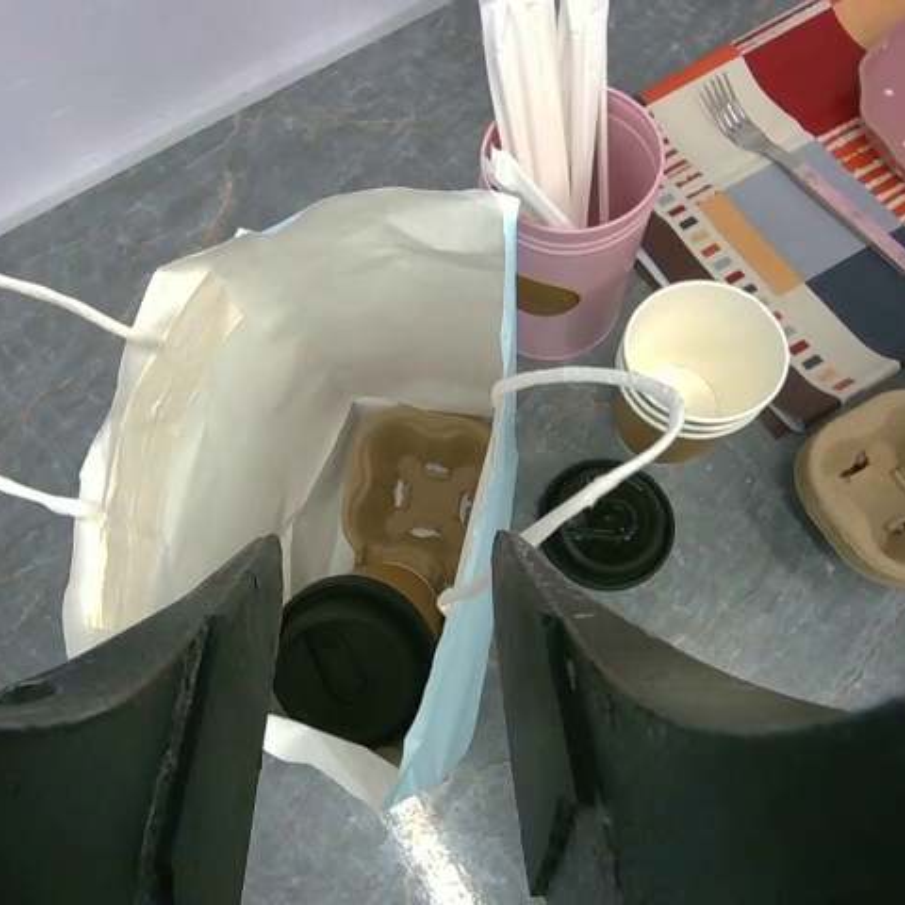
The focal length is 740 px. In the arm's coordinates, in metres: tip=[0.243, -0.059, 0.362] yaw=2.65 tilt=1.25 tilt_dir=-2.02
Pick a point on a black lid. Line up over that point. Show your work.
Black lid: pixel (355, 649)
Going straight down, the gripper lands at: (466, 680)
Offset right in the picture ≈ -0.047 m
Offset up in the picture ≈ 0.005 m
Picture right, in the arm's axes = (cos(yaw), sin(yaw)) = (cos(2.65), sin(2.65)) = (-0.882, 0.472)
Picture up, in the arm's axes = (-sin(yaw), cos(yaw)) = (-0.472, -0.882)
Move = offset right × picture right + offset up × picture up = -0.047 × (-0.882, 0.472) + 0.005 × (-0.472, -0.882) = (0.039, -0.027) m
Goal = tip + move = (0.243, -0.059) + (0.039, -0.027) = (0.282, -0.086) m
Distance to move = √(0.039² + (-0.027)²) = 0.047 m
Lined up already (within 0.02 m)? 0.047 ≥ 0.02, so no
